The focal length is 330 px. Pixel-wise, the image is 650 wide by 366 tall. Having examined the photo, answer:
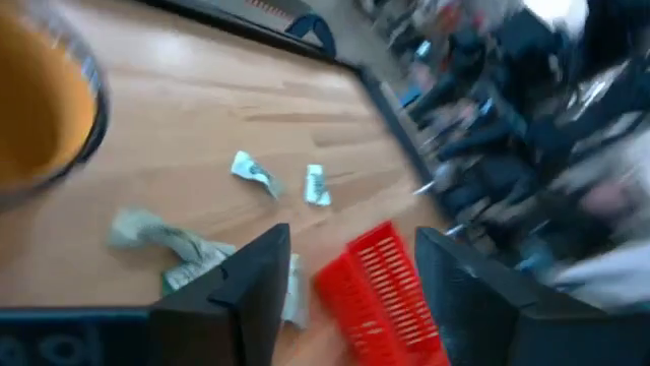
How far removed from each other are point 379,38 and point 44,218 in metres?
4.350

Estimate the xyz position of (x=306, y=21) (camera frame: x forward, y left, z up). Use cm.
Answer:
(64.9, 4.2, 32.5)

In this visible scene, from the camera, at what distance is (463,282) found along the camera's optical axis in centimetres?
7.9

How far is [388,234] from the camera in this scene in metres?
0.373

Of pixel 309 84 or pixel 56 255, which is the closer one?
pixel 56 255

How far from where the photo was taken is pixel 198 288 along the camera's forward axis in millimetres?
65

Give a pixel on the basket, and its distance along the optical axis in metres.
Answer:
[383, 293], 0.379 metres

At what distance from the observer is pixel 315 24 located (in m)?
0.651

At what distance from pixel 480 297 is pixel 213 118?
31.3 centimetres

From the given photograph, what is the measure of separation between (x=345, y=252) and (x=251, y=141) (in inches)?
6.32

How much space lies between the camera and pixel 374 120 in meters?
0.690

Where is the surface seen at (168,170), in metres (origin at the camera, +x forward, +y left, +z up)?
(0.261, 0.127, 0.012)

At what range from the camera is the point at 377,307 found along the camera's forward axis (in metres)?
0.276

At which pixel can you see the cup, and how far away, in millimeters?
(41,102), 146 millimeters

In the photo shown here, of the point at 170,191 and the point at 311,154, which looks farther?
the point at 311,154

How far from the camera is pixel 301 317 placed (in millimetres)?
276

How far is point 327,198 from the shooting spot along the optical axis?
0.403 m

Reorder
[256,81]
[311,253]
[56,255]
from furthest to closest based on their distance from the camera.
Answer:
[256,81]
[311,253]
[56,255]
